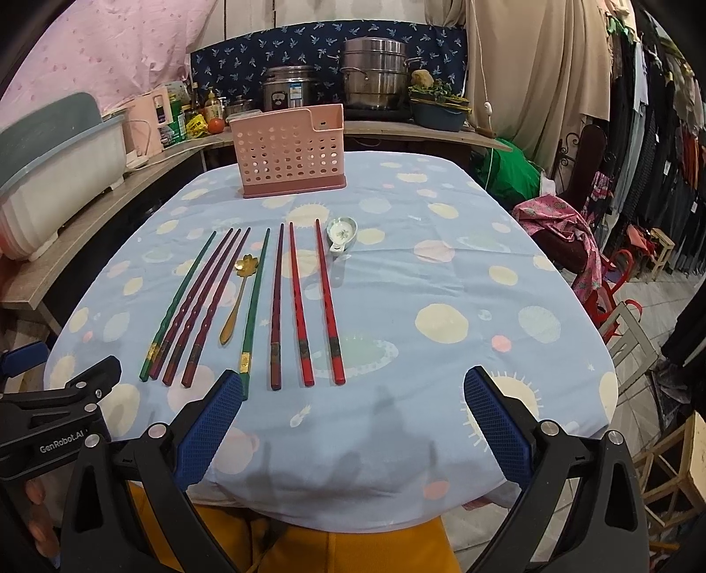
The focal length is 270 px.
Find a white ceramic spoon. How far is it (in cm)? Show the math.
Position in the image: (340, 232)
Opposite edges: (327, 238), (356, 233)
Apparent span = √((356 − 327)² + (238 − 233)²) = 29 px
Actual span ≈ 3.5 cm
Depth = focal length × actual span ÷ apparent span = 270 × 3.5 ÷ 29 = 32.6 cm
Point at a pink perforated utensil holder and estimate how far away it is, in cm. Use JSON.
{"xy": [288, 152], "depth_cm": 39.3}
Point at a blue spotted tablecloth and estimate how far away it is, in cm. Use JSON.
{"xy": [441, 287], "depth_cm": 26.4}
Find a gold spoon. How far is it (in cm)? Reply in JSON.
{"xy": [238, 300], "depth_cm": 25.6}
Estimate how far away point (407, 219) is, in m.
0.359
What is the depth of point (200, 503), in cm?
12.5
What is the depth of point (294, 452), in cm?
15.3
